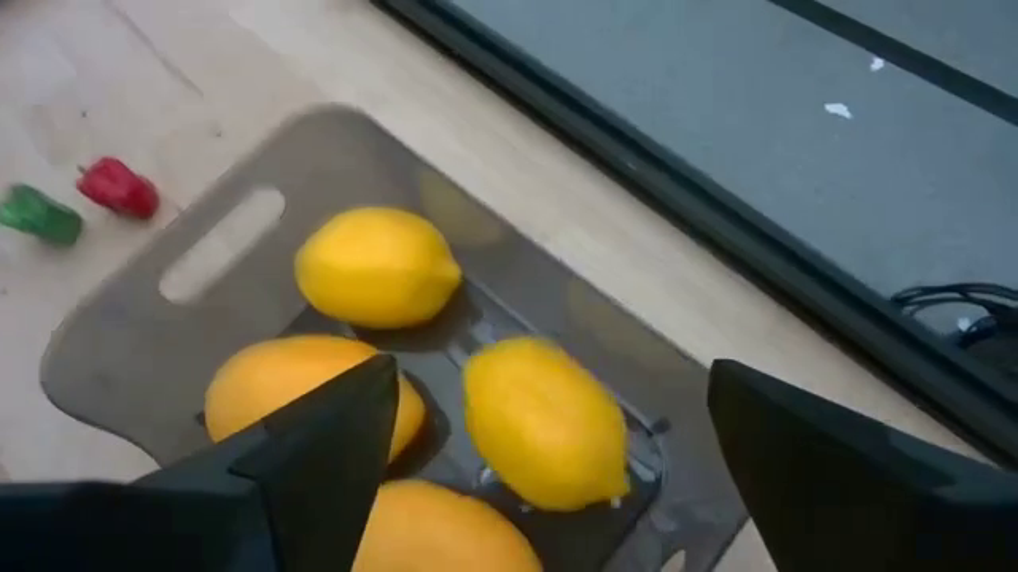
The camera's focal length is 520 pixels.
Which object has the smaller footprint in reality, the yellow fruit at pixel [546, 421] or the red pepper?
red pepper
Getting the yellow fruit at pixel [546, 421] to the red pepper means moving it which way on screen, right or left?
left
To get to the yellow fruit at pixel [546, 421], does the red pepper need to travel up or down in the frame?
down
